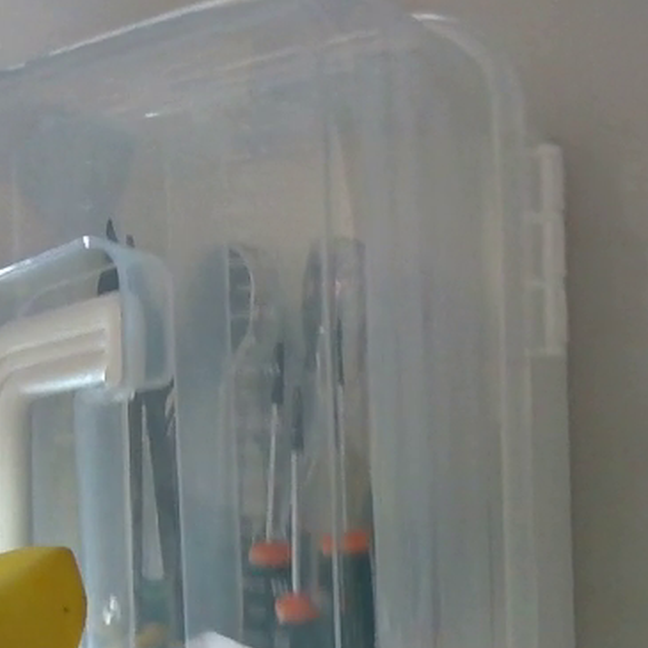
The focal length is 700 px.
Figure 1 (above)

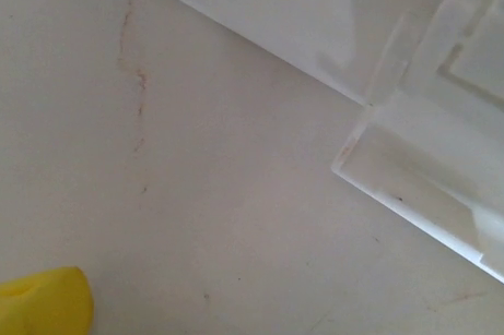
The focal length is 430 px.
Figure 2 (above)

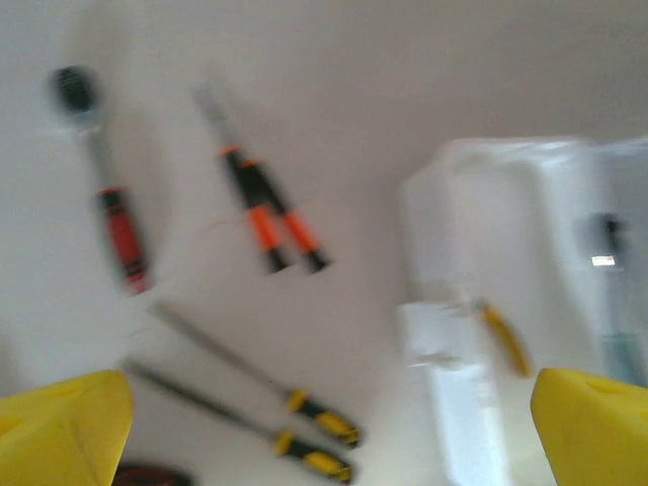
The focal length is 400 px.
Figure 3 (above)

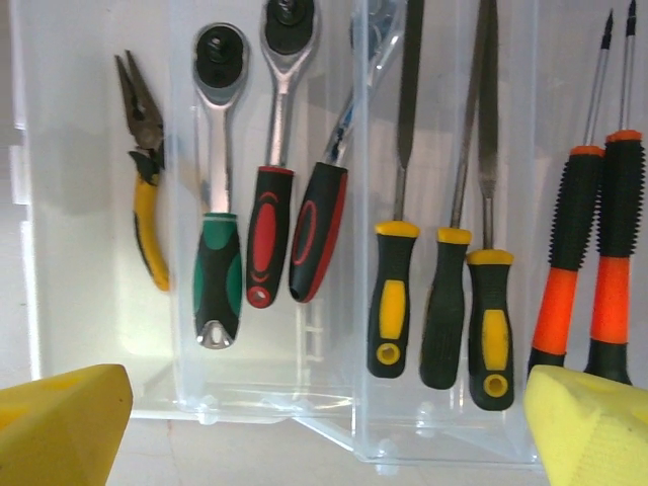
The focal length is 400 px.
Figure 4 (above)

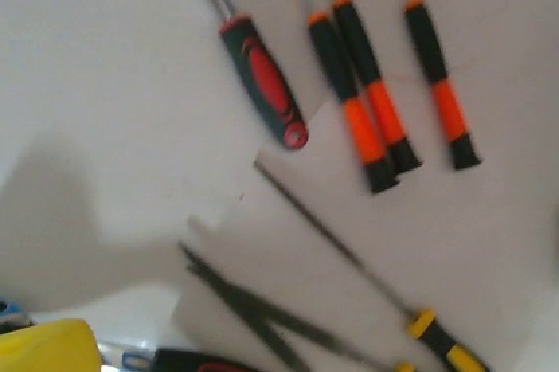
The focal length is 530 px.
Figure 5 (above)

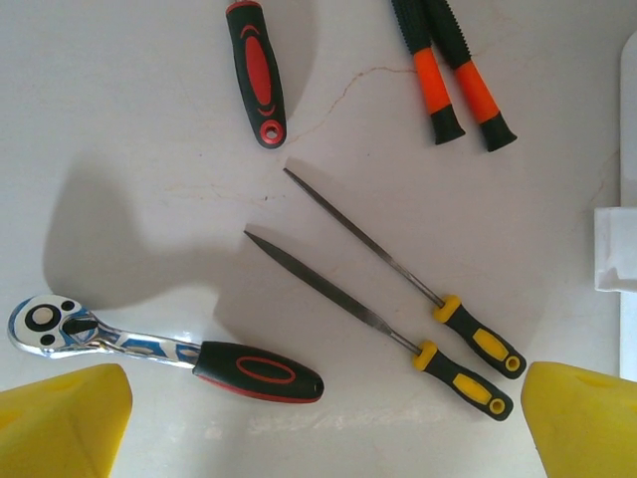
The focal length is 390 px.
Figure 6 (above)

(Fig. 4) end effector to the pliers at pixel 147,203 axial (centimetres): 18.6
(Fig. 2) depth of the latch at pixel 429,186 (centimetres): 10.0
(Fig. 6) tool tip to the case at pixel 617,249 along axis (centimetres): 13.7
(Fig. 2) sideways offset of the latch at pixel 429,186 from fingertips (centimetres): right by 2.9
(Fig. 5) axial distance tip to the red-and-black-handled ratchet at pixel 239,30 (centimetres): 17.5
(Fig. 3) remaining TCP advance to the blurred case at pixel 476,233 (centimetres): 24.9
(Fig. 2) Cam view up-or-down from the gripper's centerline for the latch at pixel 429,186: up
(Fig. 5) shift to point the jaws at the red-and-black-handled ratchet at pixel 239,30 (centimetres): left by 5.6, up by 1.6
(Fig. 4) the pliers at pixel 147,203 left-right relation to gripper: left
